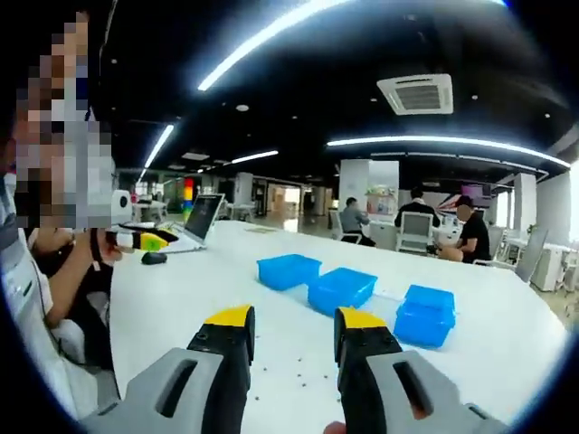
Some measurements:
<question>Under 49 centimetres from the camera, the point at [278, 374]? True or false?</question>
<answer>True</answer>
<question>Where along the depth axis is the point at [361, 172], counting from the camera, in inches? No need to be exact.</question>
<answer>That's 177 inches.</answer>
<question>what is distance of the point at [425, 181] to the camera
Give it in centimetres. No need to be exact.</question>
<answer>Roughly 430 centimetres from the viewpoint.</answer>
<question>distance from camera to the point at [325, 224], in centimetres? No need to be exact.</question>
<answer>460 centimetres or so.</answer>
